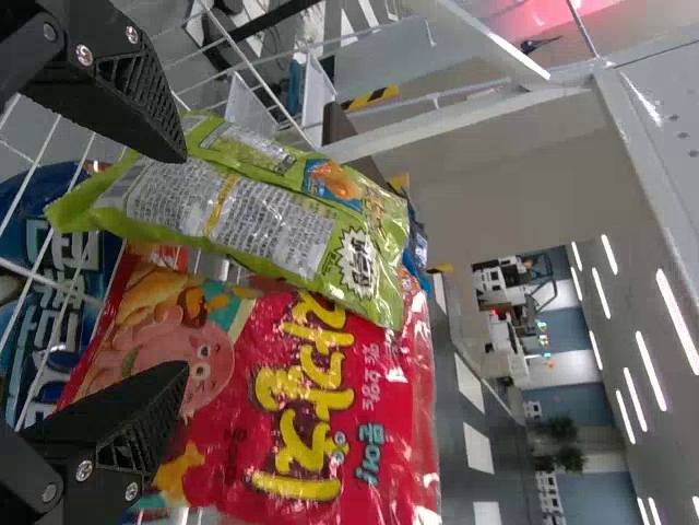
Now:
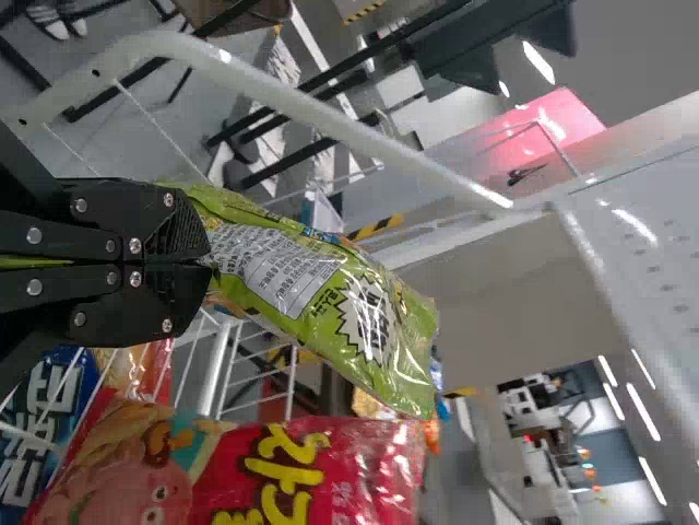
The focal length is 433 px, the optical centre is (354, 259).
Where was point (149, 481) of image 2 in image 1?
[191, 340]
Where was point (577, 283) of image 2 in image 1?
[569, 169]
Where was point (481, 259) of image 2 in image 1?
[477, 139]
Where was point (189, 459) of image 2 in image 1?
[228, 321]
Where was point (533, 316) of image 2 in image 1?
[521, 200]
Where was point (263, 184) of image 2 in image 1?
[248, 41]
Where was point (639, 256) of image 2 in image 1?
[682, 139]
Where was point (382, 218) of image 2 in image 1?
[378, 88]
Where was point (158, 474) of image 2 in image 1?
[200, 334]
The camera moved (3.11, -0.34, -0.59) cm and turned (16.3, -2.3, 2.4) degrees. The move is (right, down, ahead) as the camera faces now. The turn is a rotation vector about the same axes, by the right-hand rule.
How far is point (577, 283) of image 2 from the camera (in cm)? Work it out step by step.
Same point in image 1: (569, 169)
Lens distortion: small
Without the rotation = (569, 169) rotated by (-16.3, 2.3, -2.4) degrees = (585, 284)
Disparity in x = 585 - 577 = 8 px, too small to triangulate
Depth by eye ~ 171.0 cm
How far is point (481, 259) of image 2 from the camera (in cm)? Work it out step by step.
Same point in image 1: (477, 139)
Lens distortion: small
Without the rotation = (477, 139) rotated by (-16.3, 2.3, -2.4) degrees = (489, 259)
Disparity in x = 489 - 481 = 8 px, too small to triangulate
Depth by eye ~ 176.1 cm
